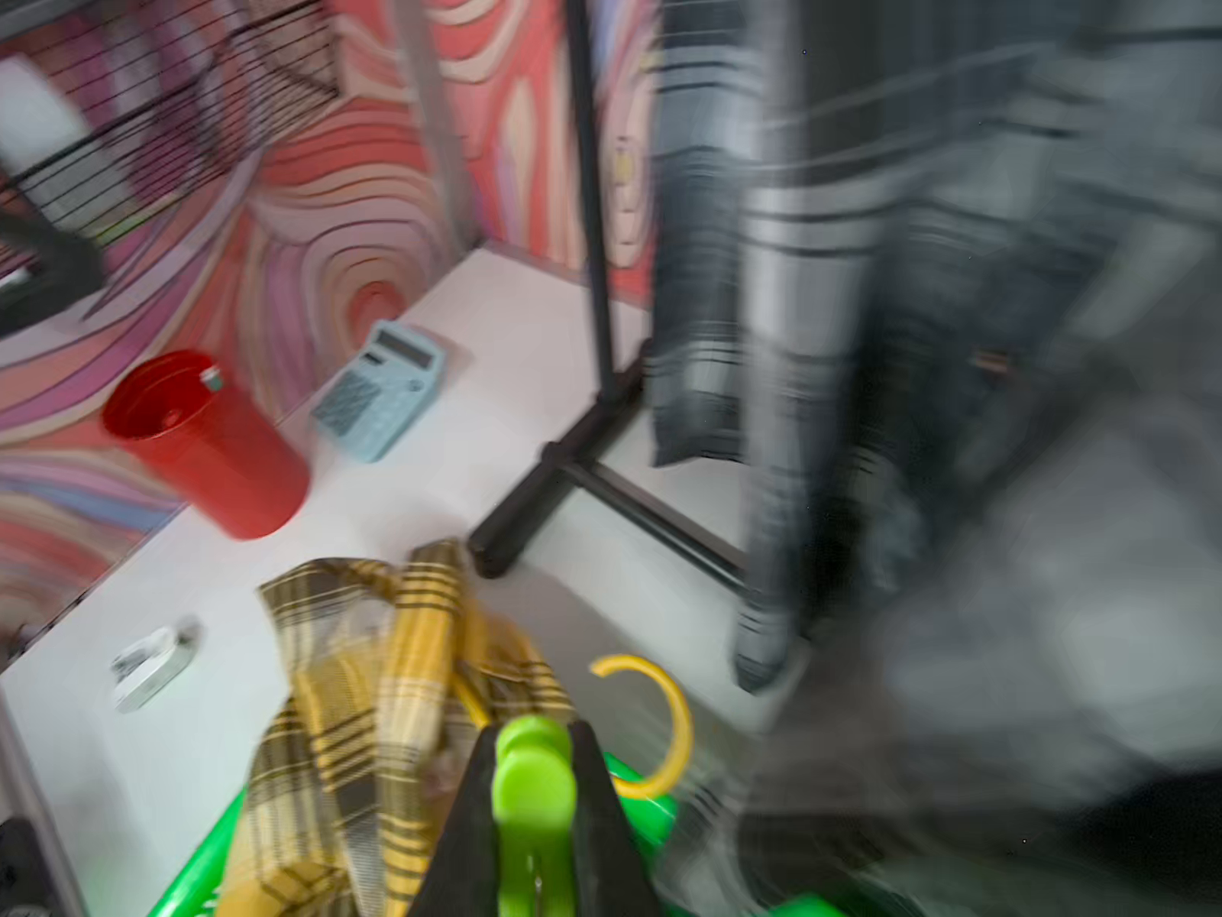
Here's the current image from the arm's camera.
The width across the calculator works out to 6 in.
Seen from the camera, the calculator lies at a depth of 23 in.
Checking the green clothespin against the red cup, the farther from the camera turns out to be the red cup.
